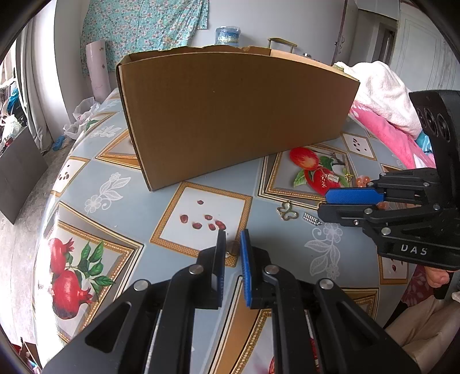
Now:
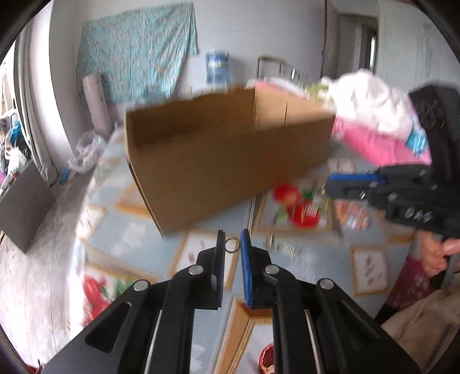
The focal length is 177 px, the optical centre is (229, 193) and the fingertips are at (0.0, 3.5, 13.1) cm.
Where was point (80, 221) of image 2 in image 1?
[59, 175]
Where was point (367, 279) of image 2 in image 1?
[390, 265]
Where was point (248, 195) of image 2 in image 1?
[259, 155]
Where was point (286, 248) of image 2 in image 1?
[307, 217]
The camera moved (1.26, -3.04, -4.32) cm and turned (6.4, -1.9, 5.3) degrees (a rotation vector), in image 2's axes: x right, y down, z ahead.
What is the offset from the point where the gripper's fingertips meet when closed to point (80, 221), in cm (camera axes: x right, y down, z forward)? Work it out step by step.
In image 1: (59, 175)
Lens distortion: too large to triangulate
Depth ≈ 20.8 cm
Right of the camera ≈ -24.2 cm
Down from the camera ≈ 4.4 cm
Offset = (right, down, depth) - fingertips = (-24.2, 4.4, 20.8) - (0.0, 3.5, 13.1) = (-24.2, 0.9, 7.7) cm
Is that point where the fingertips would close? no
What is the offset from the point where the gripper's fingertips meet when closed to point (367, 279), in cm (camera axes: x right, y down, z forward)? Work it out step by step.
In image 1: (390, 265)
Lens distortion: too large to triangulate
Depth ≈ 14.0 cm
Right of the camera ≈ 15.9 cm
Down from the camera ≈ 9.9 cm
Offset = (right, down, depth) - fingertips = (15.9, 9.9, 14.0) - (0.0, 3.5, 13.1) = (15.9, 6.4, 0.9) cm
Is that point where the fingertips would close? no
